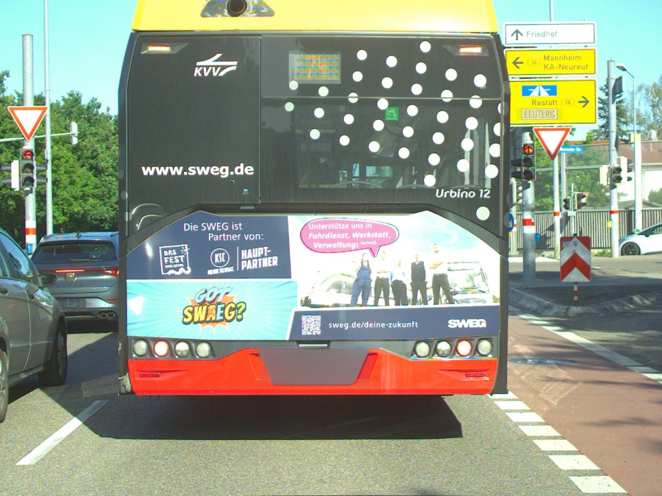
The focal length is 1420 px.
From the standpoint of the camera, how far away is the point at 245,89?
9059 mm

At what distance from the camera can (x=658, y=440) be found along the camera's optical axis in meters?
9.95

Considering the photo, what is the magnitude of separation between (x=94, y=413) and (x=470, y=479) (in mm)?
4001

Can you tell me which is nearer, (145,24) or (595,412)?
(145,24)

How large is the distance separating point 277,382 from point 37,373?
13.0 ft

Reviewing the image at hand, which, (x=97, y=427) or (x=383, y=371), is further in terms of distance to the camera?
(x=97, y=427)

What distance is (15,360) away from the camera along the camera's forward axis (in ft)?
36.6

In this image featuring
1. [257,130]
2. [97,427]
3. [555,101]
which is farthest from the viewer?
[555,101]

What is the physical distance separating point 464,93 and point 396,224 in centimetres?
94

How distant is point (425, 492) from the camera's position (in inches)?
320

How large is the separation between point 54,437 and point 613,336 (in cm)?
1065

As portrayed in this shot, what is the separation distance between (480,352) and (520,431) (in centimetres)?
166

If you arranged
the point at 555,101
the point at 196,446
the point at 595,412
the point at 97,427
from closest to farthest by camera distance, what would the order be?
the point at 196,446
the point at 97,427
the point at 595,412
the point at 555,101

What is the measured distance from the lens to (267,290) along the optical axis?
904 centimetres

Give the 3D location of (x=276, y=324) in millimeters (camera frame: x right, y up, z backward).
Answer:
(-347, -486, -9049)

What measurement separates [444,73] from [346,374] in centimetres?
203

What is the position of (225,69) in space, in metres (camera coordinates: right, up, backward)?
(-0.67, 1.13, -9.04)

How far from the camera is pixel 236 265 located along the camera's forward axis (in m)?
9.09

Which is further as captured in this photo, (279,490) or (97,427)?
(97,427)

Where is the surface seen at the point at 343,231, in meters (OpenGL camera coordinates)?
(0.08, 0.11, -9.22)

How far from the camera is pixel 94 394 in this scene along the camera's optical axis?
42.1 ft

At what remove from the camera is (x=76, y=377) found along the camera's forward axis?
13.5 m

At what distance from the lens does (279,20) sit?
910 centimetres
